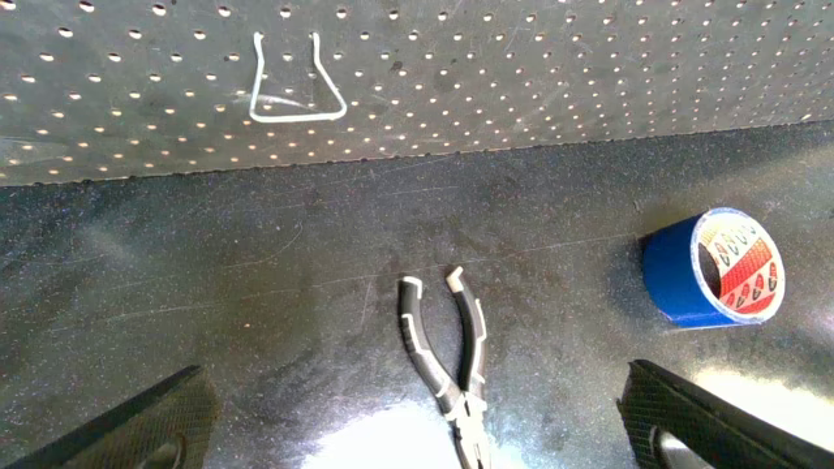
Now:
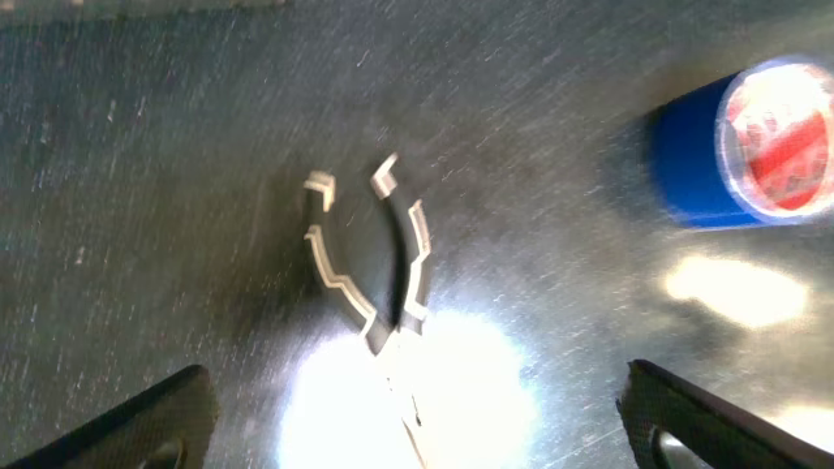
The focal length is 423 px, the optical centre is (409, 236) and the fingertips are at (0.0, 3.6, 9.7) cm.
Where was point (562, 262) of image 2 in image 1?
[584, 347]
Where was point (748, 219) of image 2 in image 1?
[725, 319]
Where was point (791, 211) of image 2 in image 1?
[756, 314]
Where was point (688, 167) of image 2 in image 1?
[673, 278]
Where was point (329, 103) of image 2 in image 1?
[418, 224]
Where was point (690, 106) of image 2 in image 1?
[671, 234]
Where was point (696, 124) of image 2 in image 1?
[677, 248]
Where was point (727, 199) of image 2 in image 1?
[706, 303]
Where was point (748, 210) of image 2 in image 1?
[723, 312]
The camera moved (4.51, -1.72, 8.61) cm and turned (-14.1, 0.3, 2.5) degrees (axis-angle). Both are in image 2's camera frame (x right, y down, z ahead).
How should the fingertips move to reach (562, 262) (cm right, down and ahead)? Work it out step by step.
Match in image 1: (584, 347)
Lens distortion: small
With the camera's turn undone = (584, 347) rotated by (14.1, -0.3, -2.5) degrees = (578, 233)
Shift in y = 233 - 262 = -29 px
Pixels from centre = 233 - 236 = -3 px
Depth = (focal length * move down - pixels from centre * move ahead) / shift = (423 * (-1.72) - (-3) * 8.61) / (-29) = (-727.56 - (-25.83)) / (-29) = -701.73 / (-29) = 24.2 cm
Right of the camera = (x - centre x) * depth / focal length = (562 - 409) * 24.2 / 423 = 8.8 cm
Down from the camera = (y - centre y) * depth / focal length = (262 - 236) * 24.2 / 423 = 1.5 cm
Offset = (right, down, depth) - fingertips = (8.8, 1.5, 24.2) - (0.0, 3.6, 9.7) = (8.8, -2.1, 14.5) cm
Between the fingers? no
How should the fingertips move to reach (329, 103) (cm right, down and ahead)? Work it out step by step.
Match in image 1: (418, 224)
Lens distortion: small
With the camera's turn undone = (418, 224) rotated by (14.1, -0.3, -2.5) degrees = (413, 117)
Shift in x = 413 - 329 = 84 px
Pixels from centre = 413 - 409 = 4 px
Depth = (focal length * move right - pixels from centre * move ahead) / shift = (423 * 4.51 - 4 * 8.61) / 84 = (1907.73 - 34.44) / 84 = 1873.29 / 84 = 22.3 cm
Right of the camera = (x - centre x) * depth / focal length = (329 - 409) * 22.3 / 423 = -4.2 cm
Down from the camera = (y - centre y) * depth / focal length = (103 - 236) * 22.3 / 423 = -7.0 cm
Offset = (right, down, depth) - fingertips = (-4.2, -7.0, 22.3) - (0.0, 3.6, 9.7) = (-4.2, -10.6, 12.6) cm
Between the fingers? no
